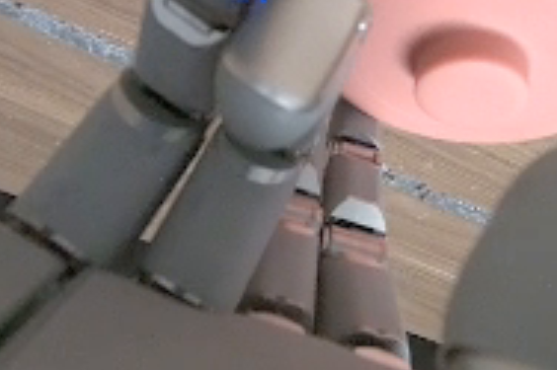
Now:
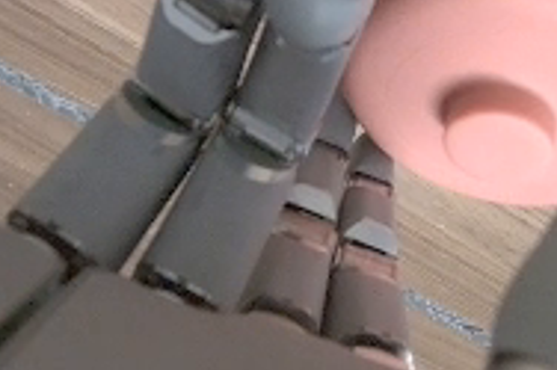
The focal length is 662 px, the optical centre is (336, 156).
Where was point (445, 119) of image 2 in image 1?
moved
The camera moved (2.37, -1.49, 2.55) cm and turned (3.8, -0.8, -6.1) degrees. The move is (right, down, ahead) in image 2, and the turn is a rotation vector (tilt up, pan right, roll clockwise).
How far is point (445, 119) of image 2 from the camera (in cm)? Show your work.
Match in image 1: it moved, so can't triangulate
Depth by eye ≈ 14.8 cm
